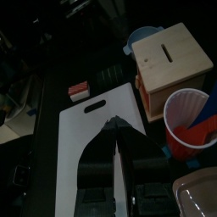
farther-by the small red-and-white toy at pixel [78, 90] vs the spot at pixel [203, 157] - 172 mm
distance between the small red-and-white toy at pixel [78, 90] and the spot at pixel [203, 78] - 366 mm
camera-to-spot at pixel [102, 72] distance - 471 mm
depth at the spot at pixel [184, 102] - 286 mm
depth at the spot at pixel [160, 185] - 71 mm
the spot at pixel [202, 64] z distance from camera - 286 mm
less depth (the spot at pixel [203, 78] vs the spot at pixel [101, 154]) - the spot at pixel [101, 154]
